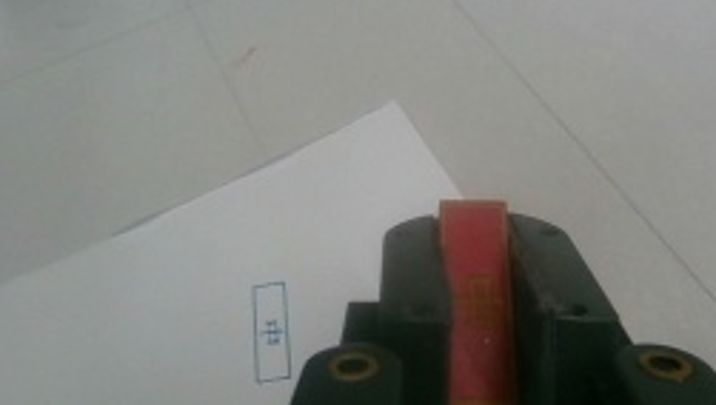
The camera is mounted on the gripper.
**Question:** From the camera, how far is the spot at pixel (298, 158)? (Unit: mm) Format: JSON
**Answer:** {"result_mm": 210}

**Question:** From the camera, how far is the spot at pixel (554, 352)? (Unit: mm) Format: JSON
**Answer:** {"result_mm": 73}

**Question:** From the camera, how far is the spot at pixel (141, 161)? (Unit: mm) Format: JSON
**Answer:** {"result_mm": 221}

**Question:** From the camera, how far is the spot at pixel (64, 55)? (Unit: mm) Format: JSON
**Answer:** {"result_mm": 257}

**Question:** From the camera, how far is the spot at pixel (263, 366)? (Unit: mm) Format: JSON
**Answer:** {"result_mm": 172}

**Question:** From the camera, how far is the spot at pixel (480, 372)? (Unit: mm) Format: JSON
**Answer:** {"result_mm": 87}

